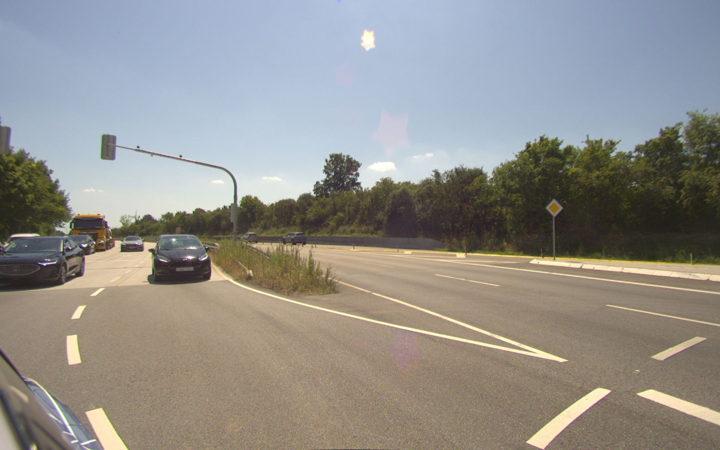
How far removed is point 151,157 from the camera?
20.6 m

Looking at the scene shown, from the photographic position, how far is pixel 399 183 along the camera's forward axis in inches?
1705

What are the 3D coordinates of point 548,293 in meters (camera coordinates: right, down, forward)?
(4.67, 1.63, 8.99)

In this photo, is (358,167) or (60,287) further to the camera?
(358,167)

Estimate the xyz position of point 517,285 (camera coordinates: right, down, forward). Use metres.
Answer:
(4.45, 1.63, 10.22)

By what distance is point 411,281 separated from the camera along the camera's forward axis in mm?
11523

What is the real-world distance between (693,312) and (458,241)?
28.9 metres

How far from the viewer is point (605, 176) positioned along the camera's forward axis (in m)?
29.0

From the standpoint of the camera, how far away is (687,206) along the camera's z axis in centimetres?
2522

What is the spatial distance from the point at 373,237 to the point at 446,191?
32.2ft

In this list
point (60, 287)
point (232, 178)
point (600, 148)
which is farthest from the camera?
point (600, 148)

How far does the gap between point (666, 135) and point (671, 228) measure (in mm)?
6613

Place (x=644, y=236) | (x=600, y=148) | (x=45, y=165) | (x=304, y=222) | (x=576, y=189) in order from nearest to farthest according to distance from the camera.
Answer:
(x=644, y=236) → (x=600, y=148) → (x=576, y=189) → (x=45, y=165) → (x=304, y=222)

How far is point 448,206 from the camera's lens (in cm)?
3482

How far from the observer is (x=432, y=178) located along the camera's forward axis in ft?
121

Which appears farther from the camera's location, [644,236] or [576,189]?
[576,189]

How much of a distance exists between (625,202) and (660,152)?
4.89 metres

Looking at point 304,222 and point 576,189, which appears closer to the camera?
point 576,189

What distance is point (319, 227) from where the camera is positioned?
183 feet

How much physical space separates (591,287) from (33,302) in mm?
13439

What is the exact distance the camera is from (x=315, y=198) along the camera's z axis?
6020 centimetres

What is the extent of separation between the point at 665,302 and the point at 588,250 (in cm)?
2350

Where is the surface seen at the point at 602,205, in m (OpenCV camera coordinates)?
(19.60, -1.38, 29.51)
